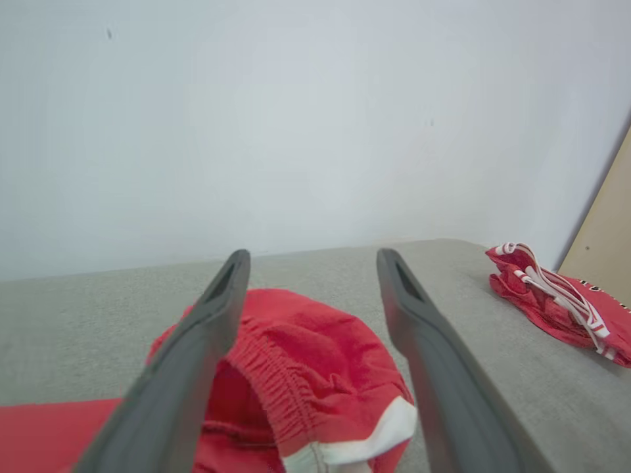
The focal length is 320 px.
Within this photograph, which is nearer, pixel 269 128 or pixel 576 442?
pixel 576 442

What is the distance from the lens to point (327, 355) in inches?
6.17

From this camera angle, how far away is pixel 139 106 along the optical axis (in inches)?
15.74

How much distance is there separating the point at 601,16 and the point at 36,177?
1.216m

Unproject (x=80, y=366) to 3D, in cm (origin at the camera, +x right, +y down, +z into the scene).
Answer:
(-15.5, 8.6, 20.4)

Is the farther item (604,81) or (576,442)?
(604,81)

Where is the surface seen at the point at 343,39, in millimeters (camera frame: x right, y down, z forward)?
(43, -312, 495)

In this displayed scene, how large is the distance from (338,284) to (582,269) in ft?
3.207

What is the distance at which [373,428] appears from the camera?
5.27 inches

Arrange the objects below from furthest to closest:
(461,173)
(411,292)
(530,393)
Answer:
(461,173) > (530,393) > (411,292)

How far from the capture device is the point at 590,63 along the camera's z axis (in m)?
0.799

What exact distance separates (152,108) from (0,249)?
0.876 ft

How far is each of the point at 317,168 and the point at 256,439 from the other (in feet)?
1.484

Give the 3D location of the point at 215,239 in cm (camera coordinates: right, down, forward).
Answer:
(-16.5, 0.5, 52.3)

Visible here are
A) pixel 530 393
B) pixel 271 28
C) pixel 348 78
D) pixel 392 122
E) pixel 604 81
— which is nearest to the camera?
pixel 530 393

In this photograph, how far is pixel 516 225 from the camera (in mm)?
932

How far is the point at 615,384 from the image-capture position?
11.49 inches

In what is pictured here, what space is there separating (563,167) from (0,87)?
4.039 feet

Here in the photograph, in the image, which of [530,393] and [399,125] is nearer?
[530,393]

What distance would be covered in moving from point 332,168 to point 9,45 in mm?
456

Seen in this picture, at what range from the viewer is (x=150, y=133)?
419 mm

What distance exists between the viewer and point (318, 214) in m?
0.600

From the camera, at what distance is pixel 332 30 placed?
0.482 meters
